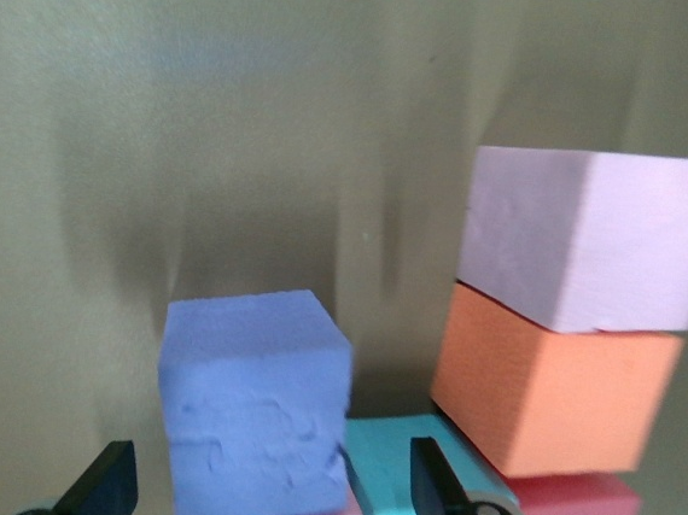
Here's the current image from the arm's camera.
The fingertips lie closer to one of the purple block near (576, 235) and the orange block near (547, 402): the orange block.
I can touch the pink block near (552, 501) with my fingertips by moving 11 centimeters to the right, 3 centimeters down and 1 centimeter forward.
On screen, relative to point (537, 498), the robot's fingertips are higher.
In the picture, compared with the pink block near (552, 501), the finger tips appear higher.
